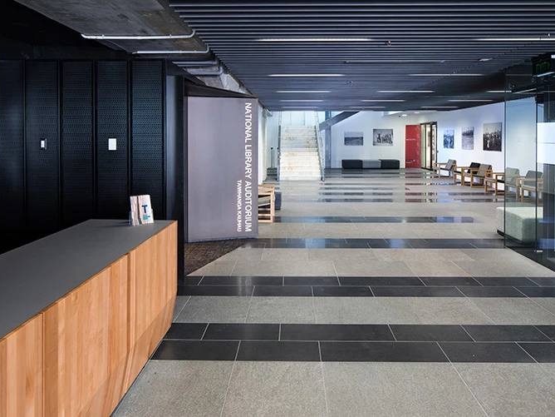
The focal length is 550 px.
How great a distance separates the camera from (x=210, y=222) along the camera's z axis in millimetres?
8741

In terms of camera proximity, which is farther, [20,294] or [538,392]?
[538,392]

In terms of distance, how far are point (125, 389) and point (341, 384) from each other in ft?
4.38

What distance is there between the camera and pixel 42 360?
2.21 metres

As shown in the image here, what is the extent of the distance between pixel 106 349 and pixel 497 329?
319 centimetres

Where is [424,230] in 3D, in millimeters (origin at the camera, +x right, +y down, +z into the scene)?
(2605, 396, 9655)

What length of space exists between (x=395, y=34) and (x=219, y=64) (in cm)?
328

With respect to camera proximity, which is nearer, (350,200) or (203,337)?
(203,337)

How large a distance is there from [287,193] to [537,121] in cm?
958

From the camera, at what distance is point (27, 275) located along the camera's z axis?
2835 millimetres

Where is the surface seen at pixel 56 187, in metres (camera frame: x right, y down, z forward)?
(-2.43, -0.23, 6.10)

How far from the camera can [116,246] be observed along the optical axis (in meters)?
3.55

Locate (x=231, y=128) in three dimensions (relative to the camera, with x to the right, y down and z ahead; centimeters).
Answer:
(-72, -125, 865)

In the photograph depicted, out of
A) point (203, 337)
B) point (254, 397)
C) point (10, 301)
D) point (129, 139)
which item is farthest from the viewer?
point (129, 139)

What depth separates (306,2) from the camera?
5147 millimetres

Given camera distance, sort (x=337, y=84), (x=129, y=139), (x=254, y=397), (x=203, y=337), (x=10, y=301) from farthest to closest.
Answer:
(x=337, y=84) → (x=129, y=139) → (x=203, y=337) → (x=254, y=397) → (x=10, y=301)

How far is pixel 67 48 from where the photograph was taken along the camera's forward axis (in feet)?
27.1

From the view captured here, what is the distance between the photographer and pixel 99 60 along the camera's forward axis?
588cm

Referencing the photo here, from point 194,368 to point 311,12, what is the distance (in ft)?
11.9

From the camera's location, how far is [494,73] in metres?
10.3

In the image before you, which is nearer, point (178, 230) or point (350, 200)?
point (178, 230)

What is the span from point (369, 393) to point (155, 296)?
1636 millimetres

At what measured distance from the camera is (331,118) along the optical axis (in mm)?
28594
